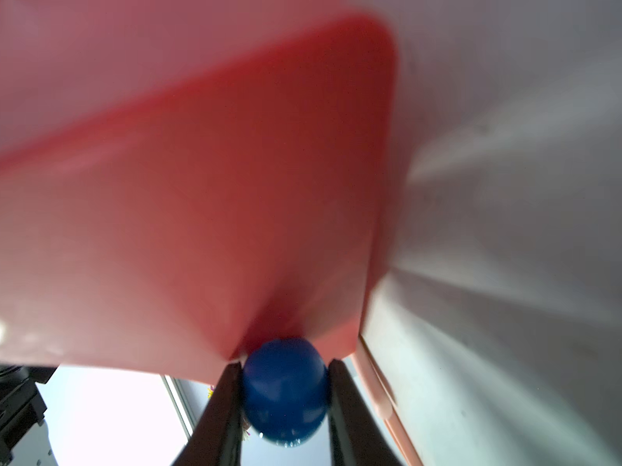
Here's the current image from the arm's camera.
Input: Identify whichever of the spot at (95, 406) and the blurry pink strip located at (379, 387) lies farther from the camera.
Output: The farther one is the spot at (95, 406).
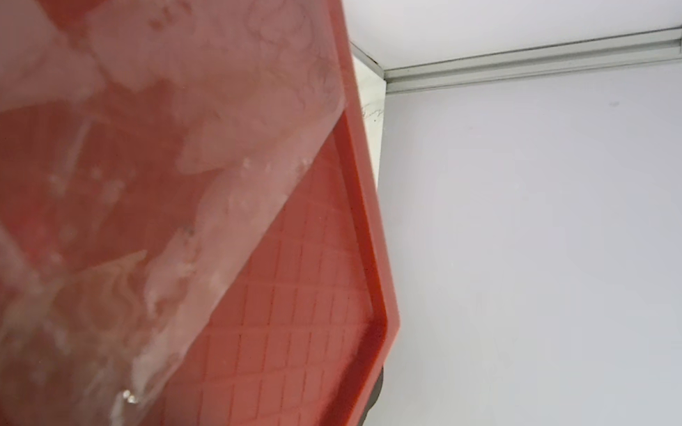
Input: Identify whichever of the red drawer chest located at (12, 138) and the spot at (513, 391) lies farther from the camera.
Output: The farther one is the spot at (513, 391).
